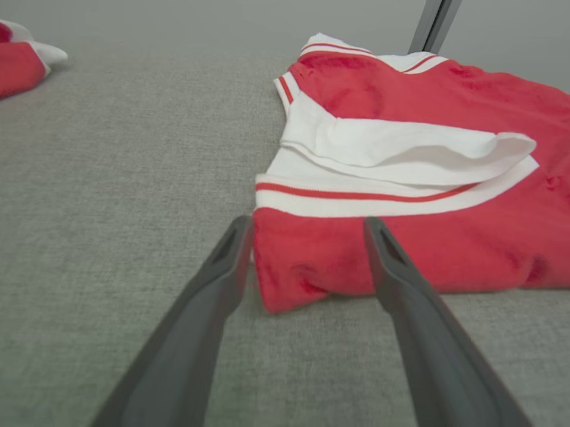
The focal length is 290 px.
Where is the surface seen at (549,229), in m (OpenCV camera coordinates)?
(0.129, 0.008, 0.126)

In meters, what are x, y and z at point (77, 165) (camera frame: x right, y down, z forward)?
(-0.107, -0.025, 0.158)

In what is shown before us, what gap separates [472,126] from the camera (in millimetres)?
199

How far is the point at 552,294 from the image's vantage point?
121mm

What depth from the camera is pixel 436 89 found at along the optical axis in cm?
23.4

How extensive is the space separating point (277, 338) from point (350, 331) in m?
0.027

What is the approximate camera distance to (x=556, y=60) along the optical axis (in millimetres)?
530

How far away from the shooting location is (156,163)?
16.0 centimetres

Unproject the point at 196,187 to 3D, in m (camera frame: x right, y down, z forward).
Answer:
(-0.044, -0.013, 0.150)

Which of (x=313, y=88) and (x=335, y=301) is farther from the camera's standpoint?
(x=313, y=88)

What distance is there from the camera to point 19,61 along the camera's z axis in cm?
20.3

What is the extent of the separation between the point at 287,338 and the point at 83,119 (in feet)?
0.584

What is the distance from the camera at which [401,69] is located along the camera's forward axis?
0.862ft

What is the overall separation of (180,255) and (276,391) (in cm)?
6.5

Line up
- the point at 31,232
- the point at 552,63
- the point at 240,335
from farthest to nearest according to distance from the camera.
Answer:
the point at 552,63, the point at 31,232, the point at 240,335

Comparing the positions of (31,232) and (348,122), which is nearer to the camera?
(31,232)

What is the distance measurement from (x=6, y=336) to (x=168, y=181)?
0.084 metres

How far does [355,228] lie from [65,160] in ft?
0.503

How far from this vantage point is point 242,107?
0.661ft

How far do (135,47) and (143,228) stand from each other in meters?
0.215

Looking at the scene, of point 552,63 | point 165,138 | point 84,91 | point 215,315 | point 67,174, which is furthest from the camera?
point 552,63

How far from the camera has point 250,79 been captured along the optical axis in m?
0.231

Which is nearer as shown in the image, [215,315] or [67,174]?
[215,315]
